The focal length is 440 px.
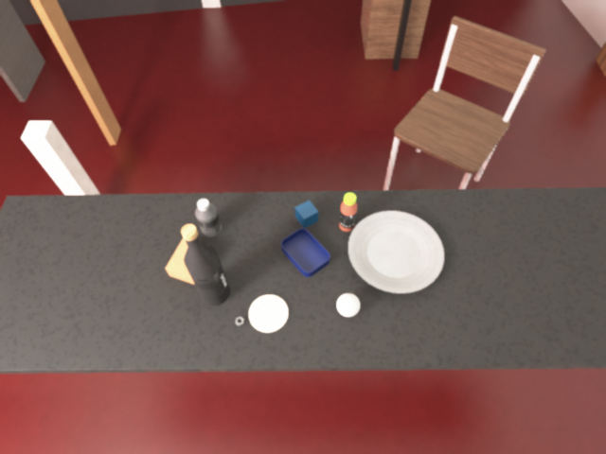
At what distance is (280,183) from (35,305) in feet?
5.220

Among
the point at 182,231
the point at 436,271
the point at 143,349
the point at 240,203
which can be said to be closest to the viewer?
the point at 182,231

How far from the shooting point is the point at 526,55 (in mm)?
1877

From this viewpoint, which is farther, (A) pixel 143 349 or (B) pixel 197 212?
(B) pixel 197 212

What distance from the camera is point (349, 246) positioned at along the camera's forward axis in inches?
46.92

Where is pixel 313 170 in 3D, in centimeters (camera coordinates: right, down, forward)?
(6.4, -33.3, 260.0)

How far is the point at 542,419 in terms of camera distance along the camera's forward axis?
1.834 m

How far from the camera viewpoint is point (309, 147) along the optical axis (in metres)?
2.704

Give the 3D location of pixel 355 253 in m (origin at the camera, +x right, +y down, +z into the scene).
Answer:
(0.142, 0.073, 1.186)

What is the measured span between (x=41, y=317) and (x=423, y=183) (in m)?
2.018

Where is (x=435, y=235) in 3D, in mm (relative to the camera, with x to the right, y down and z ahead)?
(363, 25, 1206)

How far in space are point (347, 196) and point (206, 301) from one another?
17.79 inches

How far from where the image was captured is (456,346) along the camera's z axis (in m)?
1.060

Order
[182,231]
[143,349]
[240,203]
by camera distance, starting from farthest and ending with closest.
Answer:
[240,203], [143,349], [182,231]

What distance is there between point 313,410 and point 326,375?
16.0 centimetres

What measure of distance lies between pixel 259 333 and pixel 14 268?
708 millimetres

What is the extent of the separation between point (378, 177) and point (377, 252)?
1.426m

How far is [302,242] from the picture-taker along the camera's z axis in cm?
122.5

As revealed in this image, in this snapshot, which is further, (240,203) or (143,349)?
(240,203)

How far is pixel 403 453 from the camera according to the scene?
1.775 metres

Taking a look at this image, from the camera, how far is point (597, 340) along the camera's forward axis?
1.062 meters

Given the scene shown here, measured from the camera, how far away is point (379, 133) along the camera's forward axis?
108.44 inches

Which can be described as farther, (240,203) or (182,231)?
(240,203)
